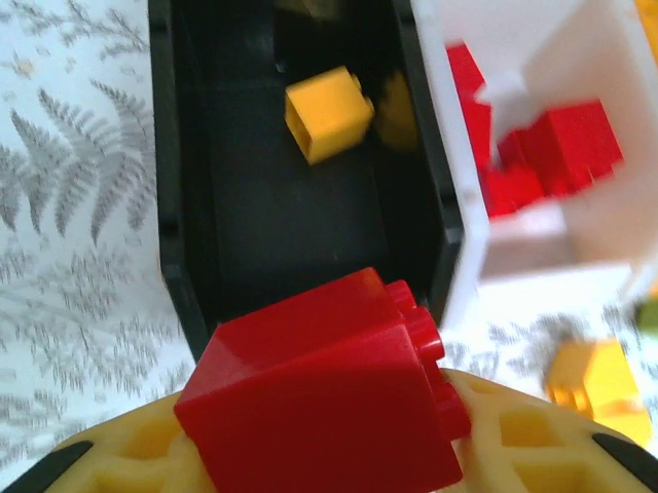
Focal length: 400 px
Which is the more distant of the spot at pixel 359,195 and the spot at pixel 454,157?
1. the spot at pixel 454,157
2. the spot at pixel 359,195
2
Compared with the spot at pixel 299,60, is the spot at pixel 154,411 closer to the camera?
1. No
2. Yes
2
quick check: the spot at pixel 175,227 or the spot at pixel 597,343 closer to cam?
1. the spot at pixel 175,227
2. the spot at pixel 597,343
1
What is the direct line distance between the spot at pixel 335,45 and the spot at pixel 175,227?
1. 0.233m
2. 0.146m
2
From the camera, how far is the spot at pixel 335,45?
1. 0.356m
2. 0.228m
3. 0.867m
4. 0.555m
2
How distant is the spot at pixel 597,343 from the spot at pixel 154,411?
1. 0.373m
2. 0.226m
2
